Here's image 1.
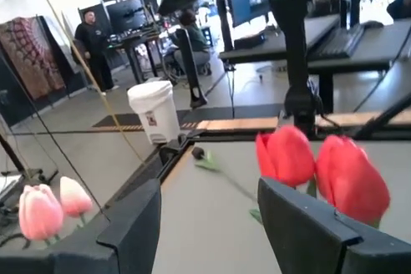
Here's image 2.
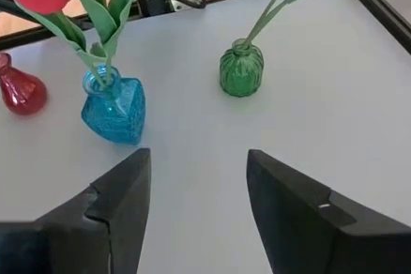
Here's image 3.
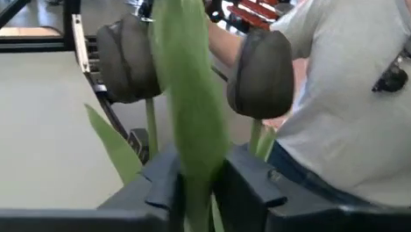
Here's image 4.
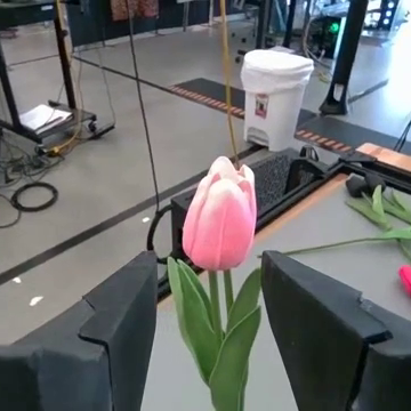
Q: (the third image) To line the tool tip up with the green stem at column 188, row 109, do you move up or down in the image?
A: up
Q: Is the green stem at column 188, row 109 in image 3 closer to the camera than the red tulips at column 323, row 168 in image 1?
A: yep
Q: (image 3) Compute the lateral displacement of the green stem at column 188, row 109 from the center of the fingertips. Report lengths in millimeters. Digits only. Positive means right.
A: -5
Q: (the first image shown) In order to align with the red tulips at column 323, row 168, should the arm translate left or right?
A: right
